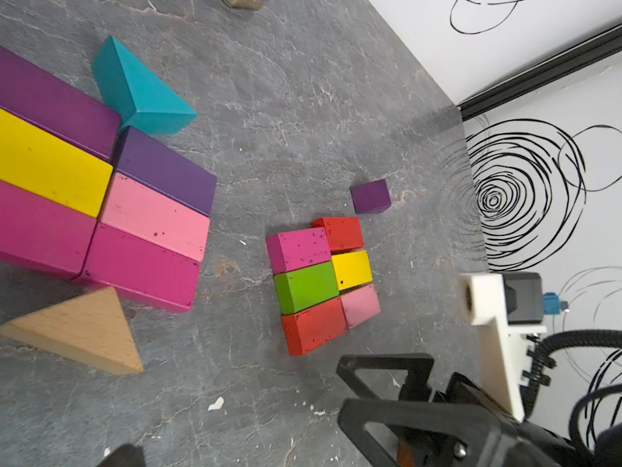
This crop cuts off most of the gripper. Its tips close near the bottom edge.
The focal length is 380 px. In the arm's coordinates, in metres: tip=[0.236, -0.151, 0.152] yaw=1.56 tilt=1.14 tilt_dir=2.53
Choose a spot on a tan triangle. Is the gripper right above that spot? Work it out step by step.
Tan triangle: pixel (81, 332)
Spot straight below the gripper: (85, 435)
Offset right in the picture: about -0.020 m
Offset up in the picture: about 0.039 m
Picture right, in the arm's axes = (cos(yaw), sin(yaw)) = (cos(1.56), sin(1.56)) = (0.011, 1.000)
Picture up, in the arm's axes = (-sin(yaw), cos(yaw)) = (-1.000, 0.011)
Move = offset right * picture right + offset up * picture up = -0.020 * (0.011, 1.000) + 0.039 * (-1.000, 0.011) = (-0.039, -0.020) m
Goal = tip + move = (0.236, -0.151) + (-0.039, -0.020) = (0.197, -0.171) m
Distance to move = sqrt((-0.039)^2 + (-0.020)^2) = 0.044 m
Lined up (within 0.02 m)? 0.044 >= 0.02, so no
